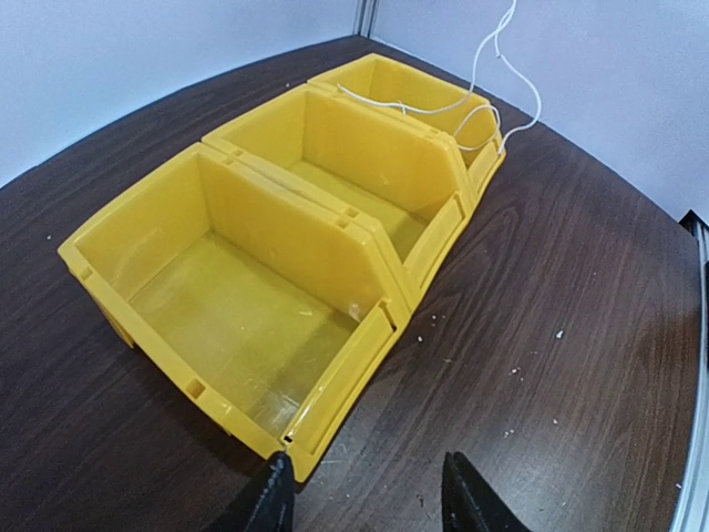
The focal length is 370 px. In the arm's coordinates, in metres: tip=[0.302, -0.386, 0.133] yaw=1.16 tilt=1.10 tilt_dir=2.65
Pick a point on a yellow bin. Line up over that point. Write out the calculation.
Yellow bin: at (264, 302)
Spot straight below the gripper: (335, 499)
Error right in the picture ≈ -0.056 m
Error up in the picture ≈ 0.125 m
Picture right, in the arm's axes = (cos(yaw), sin(yaw)) = (cos(1.16), sin(1.16)) = (0.399, 0.917)
Picture up, in the arm's axes = (-sin(yaw), cos(yaw)) = (-0.917, 0.399)
Move = error right × picture right + error up × picture up = -0.056 × (0.399, 0.917) + 0.125 × (-0.917, 0.399) = (-0.137, -0.001) m
Target = tip + move = (0.302, -0.386) + (-0.137, -0.001) = (0.165, -0.387) m
Length of the move = √((-0.137)² + (-0.001)²) = 0.137 m
Lined up to begin with (within 0.02 m)? 0.137 ≥ 0.02, so no
